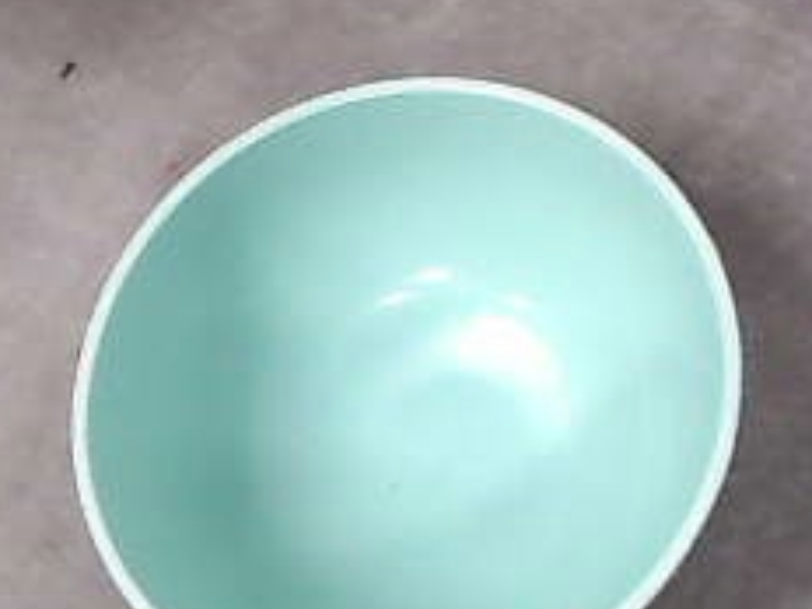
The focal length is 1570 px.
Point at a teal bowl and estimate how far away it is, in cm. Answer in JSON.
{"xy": [407, 407], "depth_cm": 32.7}
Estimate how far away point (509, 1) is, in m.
0.357
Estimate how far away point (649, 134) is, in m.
0.336
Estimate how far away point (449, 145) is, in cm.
30.0
